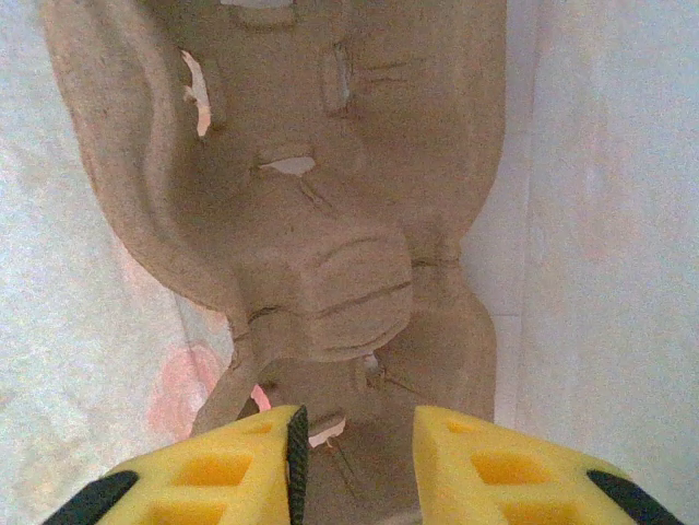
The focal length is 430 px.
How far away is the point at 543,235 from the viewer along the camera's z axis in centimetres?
15.4

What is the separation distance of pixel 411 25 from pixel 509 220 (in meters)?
0.08

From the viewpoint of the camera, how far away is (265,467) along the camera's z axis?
64 mm

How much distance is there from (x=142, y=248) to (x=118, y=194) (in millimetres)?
12

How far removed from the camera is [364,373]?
0.17 m

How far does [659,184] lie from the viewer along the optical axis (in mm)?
144

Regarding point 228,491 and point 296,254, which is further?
point 296,254

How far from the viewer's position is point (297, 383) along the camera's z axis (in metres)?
0.17

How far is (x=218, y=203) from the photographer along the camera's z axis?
11.9 cm

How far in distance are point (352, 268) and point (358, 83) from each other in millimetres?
60

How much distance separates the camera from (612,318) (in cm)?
16.4

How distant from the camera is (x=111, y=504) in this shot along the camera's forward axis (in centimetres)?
5.5

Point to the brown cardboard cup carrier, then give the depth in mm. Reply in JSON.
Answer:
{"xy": [328, 219], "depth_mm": 112}

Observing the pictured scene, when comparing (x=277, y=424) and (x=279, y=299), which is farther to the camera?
(x=279, y=299)

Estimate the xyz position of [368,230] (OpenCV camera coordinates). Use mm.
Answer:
(4, -9, 107)

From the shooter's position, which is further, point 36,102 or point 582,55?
point 36,102

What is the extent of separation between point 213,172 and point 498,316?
117 millimetres

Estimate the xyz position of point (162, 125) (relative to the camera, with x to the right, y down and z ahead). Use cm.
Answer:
(-4.1, -3.1, 9.2)
